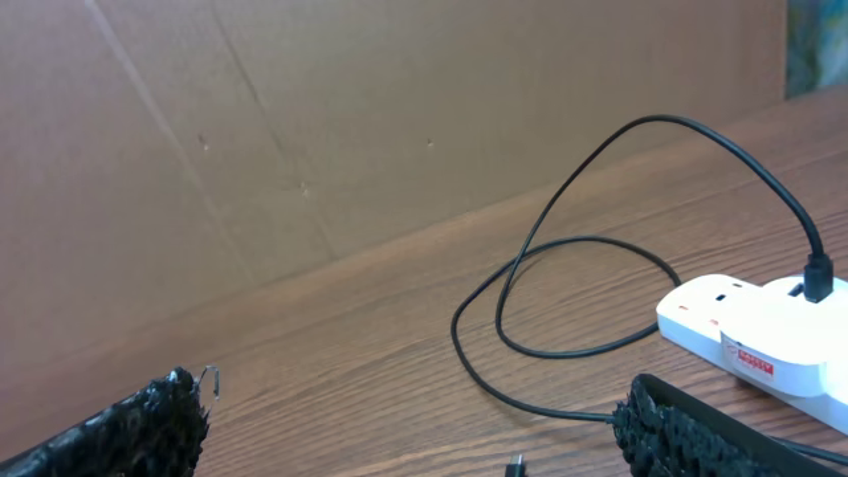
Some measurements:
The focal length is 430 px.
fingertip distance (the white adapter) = 22.8 centimeters.
